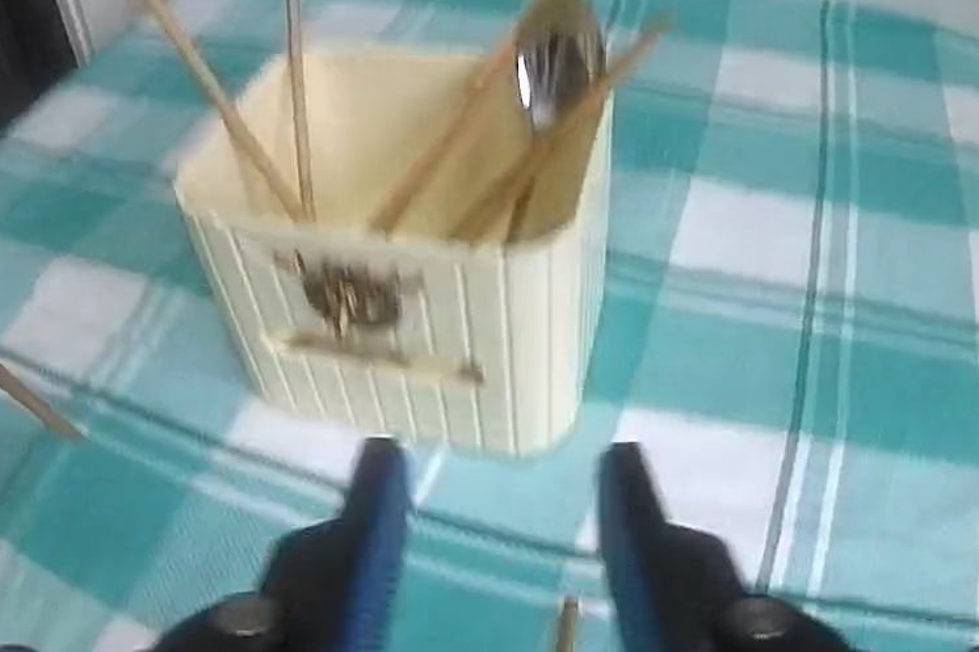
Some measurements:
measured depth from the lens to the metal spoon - 32.9 cm
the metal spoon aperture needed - 4.7 cm
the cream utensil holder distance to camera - 29.7 cm
